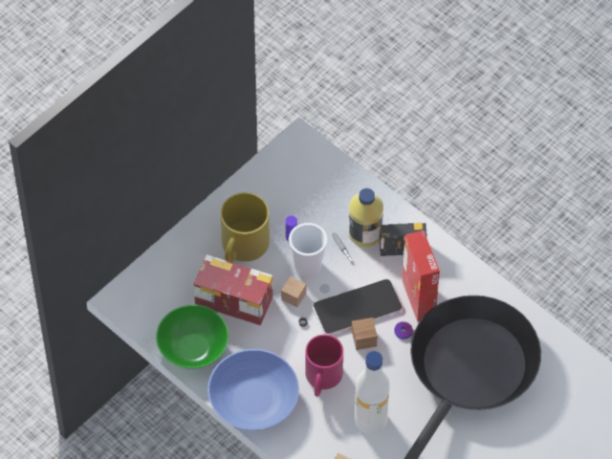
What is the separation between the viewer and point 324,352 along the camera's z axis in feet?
15.411

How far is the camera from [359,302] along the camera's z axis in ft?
15.633

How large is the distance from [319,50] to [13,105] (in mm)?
722

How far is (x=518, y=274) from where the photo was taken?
5.648m

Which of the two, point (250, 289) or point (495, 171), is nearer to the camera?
point (250, 289)

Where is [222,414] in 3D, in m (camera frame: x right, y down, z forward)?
(-0.151, 0.335, 4.624)

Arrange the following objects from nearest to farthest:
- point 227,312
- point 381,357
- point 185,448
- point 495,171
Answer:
point 381,357 < point 227,312 < point 185,448 < point 495,171

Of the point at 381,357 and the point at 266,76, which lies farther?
the point at 266,76

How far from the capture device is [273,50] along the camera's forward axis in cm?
596.4

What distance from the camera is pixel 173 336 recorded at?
4.725 meters

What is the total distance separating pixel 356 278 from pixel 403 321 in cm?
13.0

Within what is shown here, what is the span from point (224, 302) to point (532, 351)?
57.4 cm

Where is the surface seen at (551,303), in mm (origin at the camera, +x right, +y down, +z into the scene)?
(538, 163, 5610)

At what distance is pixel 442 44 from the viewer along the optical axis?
5.974 meters

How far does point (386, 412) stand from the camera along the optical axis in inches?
180.89

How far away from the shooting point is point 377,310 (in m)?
4.757

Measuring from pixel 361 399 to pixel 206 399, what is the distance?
1.029 feet
